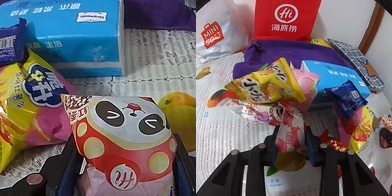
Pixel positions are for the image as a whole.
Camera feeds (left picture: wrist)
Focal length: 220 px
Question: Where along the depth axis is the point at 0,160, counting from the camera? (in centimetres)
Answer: 15.6

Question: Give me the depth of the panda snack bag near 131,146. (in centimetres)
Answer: 8.6

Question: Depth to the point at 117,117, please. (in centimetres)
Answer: 9.6

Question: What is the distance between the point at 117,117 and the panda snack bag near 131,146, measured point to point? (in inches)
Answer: 0.6

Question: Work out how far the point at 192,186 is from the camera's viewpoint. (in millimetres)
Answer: 71

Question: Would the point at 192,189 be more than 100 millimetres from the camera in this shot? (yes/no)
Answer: no

